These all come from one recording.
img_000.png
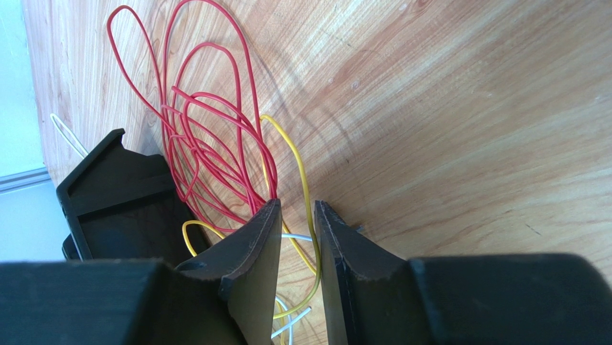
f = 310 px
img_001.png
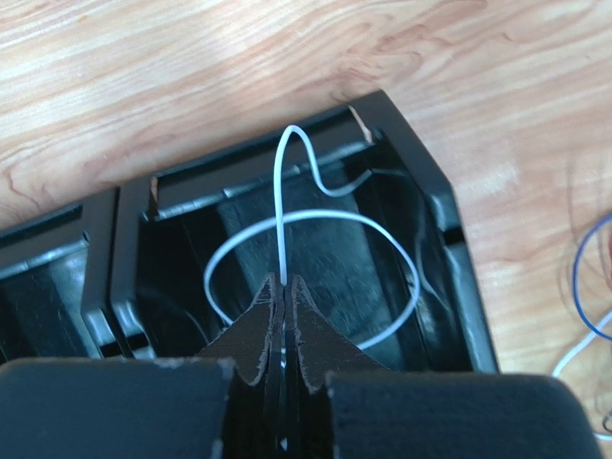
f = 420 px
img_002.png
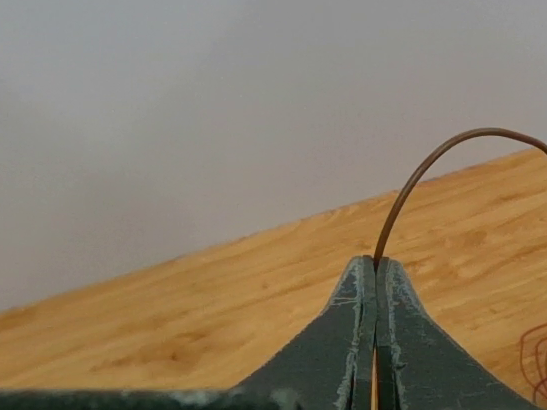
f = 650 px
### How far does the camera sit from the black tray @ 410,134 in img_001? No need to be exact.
about 0.15 m

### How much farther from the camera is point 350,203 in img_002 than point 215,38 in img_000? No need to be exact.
0.79 m

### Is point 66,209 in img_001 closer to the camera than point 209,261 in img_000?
nope

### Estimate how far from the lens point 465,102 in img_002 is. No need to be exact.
about 0.92 m

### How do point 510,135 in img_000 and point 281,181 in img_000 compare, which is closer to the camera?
point 510,135 in img_000

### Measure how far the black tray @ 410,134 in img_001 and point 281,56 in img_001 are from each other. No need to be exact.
about 0.08 m

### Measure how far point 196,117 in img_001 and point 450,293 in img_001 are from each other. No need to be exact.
about 0.14 m

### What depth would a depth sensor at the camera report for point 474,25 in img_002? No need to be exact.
about 0.83 m

